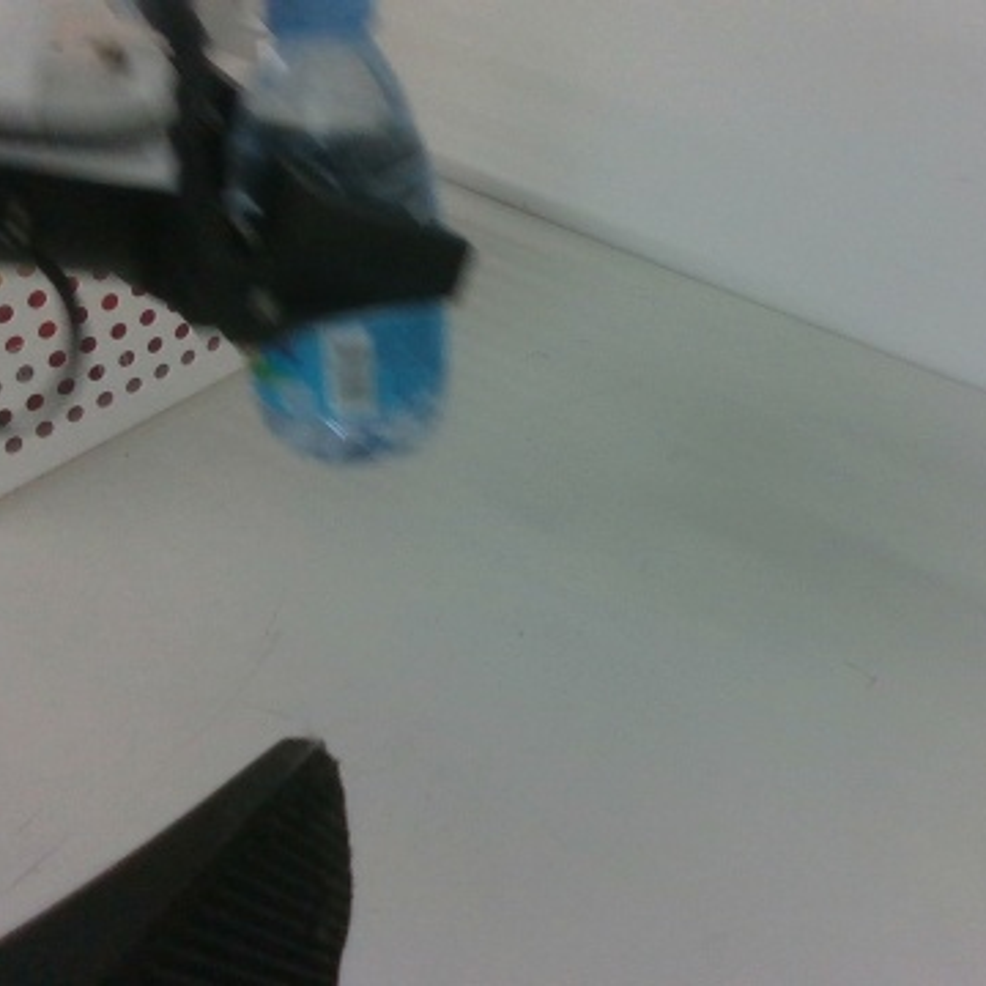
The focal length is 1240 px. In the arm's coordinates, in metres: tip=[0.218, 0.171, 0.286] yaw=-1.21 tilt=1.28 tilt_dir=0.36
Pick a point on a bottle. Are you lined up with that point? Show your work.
Bottle: pixel (357, 373)
Where the gripper would land if it went straight down: below the picture
Offset right in the picture ≈ -0.093 m
Offset up in the picture ≈ 0.230 m
Picture right, in the arm's axes = (cos(yaw), sin(yaw)) = (cos(-1.21), sin(-1.21)) = (0.353, -0.936)
Picture up, in the arm's axes = (-sin(yaw), cos(yaw)) = (0.936, 0.353)
Move = offset right * picture right + offset up * picture up = -0.093 * (0.353, -0.936) + 0.230 * (0.936, 0.353) = (0.182, 0.168) m
New position = tip + move = (0.218, 0.171) + (0.182, 0.168) = (0.400, 0.339) m
Length of the move = sqrt(0.182^2 + 0.168^2) = 0.248 m
Lined up (within 0.02 m)? 0.248 >= 0.02, so no
